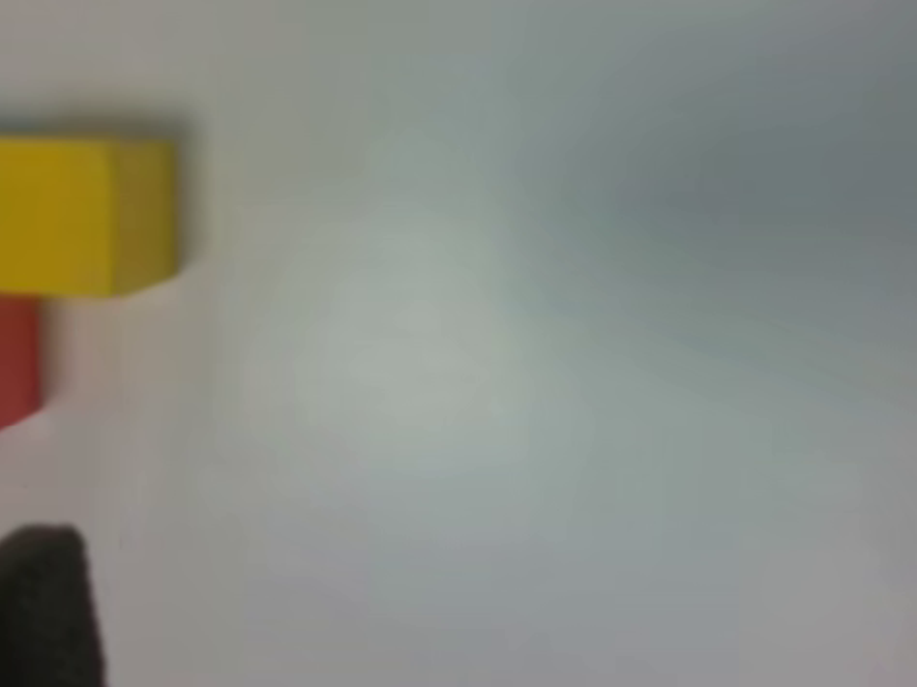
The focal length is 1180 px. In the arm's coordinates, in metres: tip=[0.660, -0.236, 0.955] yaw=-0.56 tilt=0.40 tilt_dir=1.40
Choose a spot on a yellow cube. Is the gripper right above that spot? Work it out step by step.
Yellow cube: pixel (57, 213)
Going straight down, the gripper lands at: (594, 365)
Gap right in the image ≈ -0.128 m
Gap up in the image ≈ 0.039 m
Image right, in the arm's axes = (cos(yaw), sin(yaw)) = (cos(-0.56), sin(-0.56)) = (0.847, -0.531)
Image up, in the arm's axes = (-sin(yaw), cos(yaw)) = (0.531, 0.847)
Move = gap right · image right + gap up · image up = -0.128 · (0.847, -0.531) + 0.039 · (0.531, 0.847) = (-0.088, 0.101) m
Target = tip + move = (0.660, -0.236) + (-0.088, 0.101) = (0.572, -0.135) m
Length of the move = √((-0.088)² + 0.101²) = 0.134 m
Lined up (within 0.02 m)? 0.134 ≥ 0.02, so no
